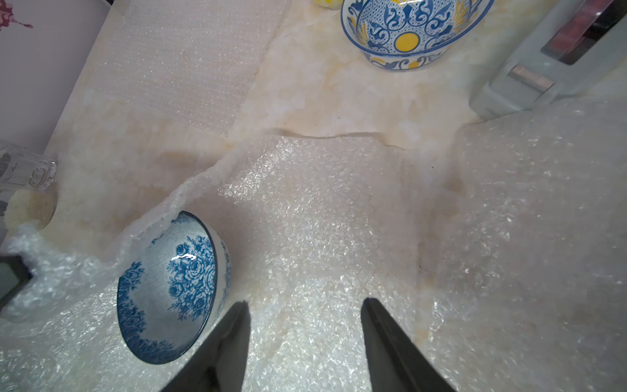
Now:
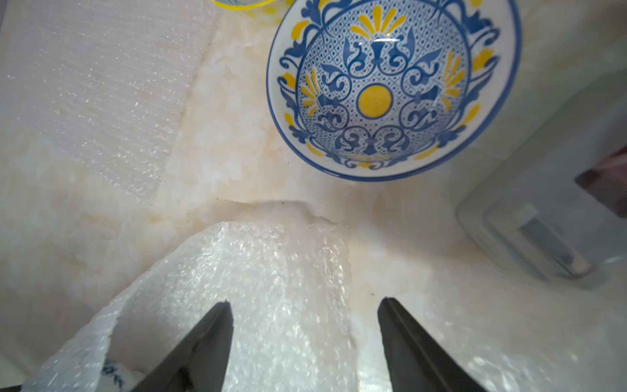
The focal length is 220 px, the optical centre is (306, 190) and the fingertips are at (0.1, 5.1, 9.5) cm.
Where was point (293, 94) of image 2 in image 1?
[354, 32]
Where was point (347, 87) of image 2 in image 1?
[387, 36]
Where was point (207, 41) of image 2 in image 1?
[278, 25]
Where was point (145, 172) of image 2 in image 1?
[223, 113]
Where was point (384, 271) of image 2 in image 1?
[420, 149]
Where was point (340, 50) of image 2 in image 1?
[382, 13]
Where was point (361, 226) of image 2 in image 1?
[401, 123]
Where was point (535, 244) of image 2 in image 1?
[521, 81]
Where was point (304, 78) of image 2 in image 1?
[360, 26]
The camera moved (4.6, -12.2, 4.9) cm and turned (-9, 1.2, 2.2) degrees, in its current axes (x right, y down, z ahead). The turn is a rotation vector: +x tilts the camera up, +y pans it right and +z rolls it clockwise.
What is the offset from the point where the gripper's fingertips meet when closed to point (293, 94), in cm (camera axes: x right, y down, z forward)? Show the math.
In image 1: (354, 32)
Lens distortion: small, but non-square pixels can throw off triangulation
Estimated depth ≈ 14.4 cm
Right of the camera ≈ -0.8 cm
Down from the camera ≈ -5.8 cm
Offset = (right, down, depth) - fingertips = (-0.8, -5.8, 14.4) - (0.1, 5.1, 9.5) = (-0.9, -10.9, 4.9) cm
Between the fingers? no
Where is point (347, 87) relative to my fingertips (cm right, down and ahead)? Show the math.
In image 1: (387, 36)
Lens distortion: small, but non-square pixels can throw off triangulation
Estimated depth ≈ 15.4 cm
Right of the camera ≈ 2.9 cm
Down from the camera ≈ -6.7 cm
Offset = (right, down, depth) - fingertips = (2.9, -6.7, 15.4) - (0.1, 5.1, 9.5) = (2.8, -11.8, 5.9) cm
Between the fingers? no
